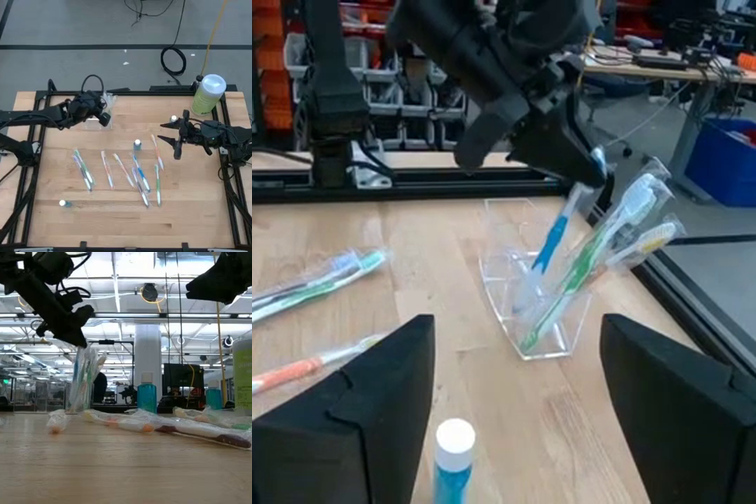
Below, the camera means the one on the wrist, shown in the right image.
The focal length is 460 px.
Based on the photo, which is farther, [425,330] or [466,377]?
[466,377]

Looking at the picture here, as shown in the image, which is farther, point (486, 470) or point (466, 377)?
point (466, 377)

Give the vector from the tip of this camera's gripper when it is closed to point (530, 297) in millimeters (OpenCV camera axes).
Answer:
(22, 24, 320)

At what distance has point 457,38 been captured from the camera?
1.094 ft

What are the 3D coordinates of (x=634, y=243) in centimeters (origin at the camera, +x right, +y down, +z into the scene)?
(10.4, -0.6, 37.0)

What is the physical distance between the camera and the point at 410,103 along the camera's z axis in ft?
7.14

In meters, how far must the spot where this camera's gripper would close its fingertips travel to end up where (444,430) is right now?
0.17

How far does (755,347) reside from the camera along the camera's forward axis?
1.83 meters

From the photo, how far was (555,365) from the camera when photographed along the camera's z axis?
1.423 feet

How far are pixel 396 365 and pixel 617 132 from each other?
3758 millimetres

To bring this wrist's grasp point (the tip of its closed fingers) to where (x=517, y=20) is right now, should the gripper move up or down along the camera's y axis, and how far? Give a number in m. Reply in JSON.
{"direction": "up", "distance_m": 0.185}

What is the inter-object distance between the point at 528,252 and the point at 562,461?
289 millimetres

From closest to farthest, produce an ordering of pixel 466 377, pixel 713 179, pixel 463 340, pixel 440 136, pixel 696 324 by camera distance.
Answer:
pixel 466 377 < pixel 463 340 < pixel 696 324 < pixel 440 136 < pixel 713 179

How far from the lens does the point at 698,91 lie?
9.250 ft

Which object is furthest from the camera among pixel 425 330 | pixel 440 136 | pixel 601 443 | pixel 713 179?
pixel 713 179

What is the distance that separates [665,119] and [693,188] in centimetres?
124.6

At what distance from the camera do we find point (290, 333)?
0.41 m

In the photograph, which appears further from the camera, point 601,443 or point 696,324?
point 696,324

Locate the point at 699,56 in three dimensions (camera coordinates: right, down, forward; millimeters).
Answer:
(1086, -1091, 2597)

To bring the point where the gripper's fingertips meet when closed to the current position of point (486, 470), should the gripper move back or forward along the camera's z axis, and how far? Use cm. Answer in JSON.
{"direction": "forward", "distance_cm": 22.6}

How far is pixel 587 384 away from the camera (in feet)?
1.38

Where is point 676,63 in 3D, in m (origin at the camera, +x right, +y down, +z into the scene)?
(0.914, -1.001, 2.466)

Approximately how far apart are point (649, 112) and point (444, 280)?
12.693ft

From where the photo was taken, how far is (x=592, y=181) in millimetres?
368

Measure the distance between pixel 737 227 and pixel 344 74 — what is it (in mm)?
2645

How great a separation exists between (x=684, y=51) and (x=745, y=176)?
0.83 metres

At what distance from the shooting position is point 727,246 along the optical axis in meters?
2.50
